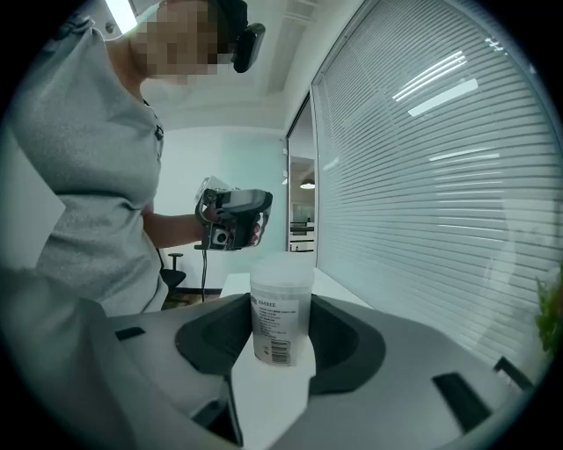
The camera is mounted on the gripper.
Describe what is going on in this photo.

A gripper is holding a white plastic container with a printed label above a white surface. On the left, a person in a grey T-shirt with a device on their head holds another bulky grey and black device. There are large glass panels with white blinds on the right, and a doorway in the background.

is the upright cotton swab container at pixel [282, 302] closer than 0.04 m to the camera
Reply YES or NO.

NO

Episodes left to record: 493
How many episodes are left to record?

493 episodes

The surface at [357, 208] or the surface at [185, 261]: which one is nearer the camera? Tell me briefly.

The surface at [357, 208] is nearer the lens.

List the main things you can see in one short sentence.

There is a labelled white container, gripper jaws, a person in a grey shirt, a handheld device, a chair, window blinds and a green plant.

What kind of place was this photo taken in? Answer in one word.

Office

Camera-to-surface at [208, 256] range? Use m. No need to be exact. Tell me briefly.

1.6 m or so.

What's the distance to the surface at [265, 178] from the camera position? Use m. No need to be exact. Tell me briefly.

1.7 m.

